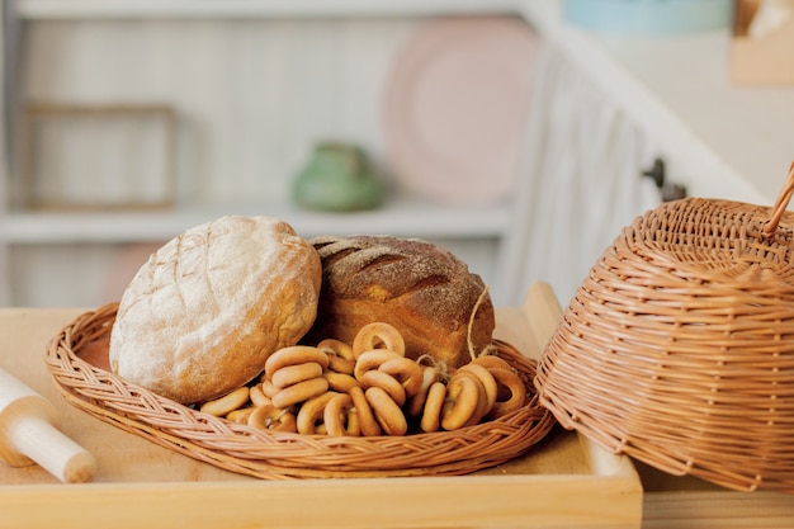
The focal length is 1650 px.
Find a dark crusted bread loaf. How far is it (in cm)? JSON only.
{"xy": [402, 294], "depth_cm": 137.5}
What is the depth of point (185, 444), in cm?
126.8
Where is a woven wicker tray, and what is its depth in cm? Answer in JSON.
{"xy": [283, 444], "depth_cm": 122.6}
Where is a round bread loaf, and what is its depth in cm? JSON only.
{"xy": [216, 307], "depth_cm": 130.9}
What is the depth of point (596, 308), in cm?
120.8
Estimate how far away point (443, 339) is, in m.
1.366
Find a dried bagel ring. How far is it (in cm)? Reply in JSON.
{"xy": [294, 358], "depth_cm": 127.0}
